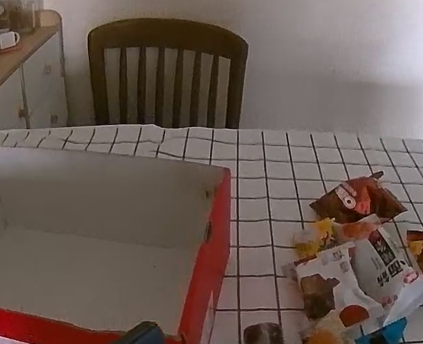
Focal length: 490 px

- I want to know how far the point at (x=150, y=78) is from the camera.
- 4.3 ft
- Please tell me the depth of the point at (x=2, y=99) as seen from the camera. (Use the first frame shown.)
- 3.0 ft
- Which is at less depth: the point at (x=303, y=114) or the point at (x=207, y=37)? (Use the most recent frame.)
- the point at (x=207, y=37)
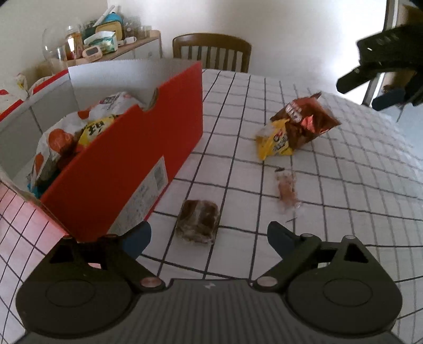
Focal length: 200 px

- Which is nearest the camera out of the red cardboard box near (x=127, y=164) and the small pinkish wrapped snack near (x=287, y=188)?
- the red cardboard box
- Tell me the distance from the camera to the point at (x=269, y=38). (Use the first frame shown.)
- 4.2 ft
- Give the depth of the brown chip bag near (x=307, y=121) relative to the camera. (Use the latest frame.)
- 0.8 ft
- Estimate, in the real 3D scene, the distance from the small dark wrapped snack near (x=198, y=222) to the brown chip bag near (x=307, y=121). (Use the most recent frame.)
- 0.6 ft
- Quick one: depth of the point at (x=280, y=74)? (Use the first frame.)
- 4.4 ft
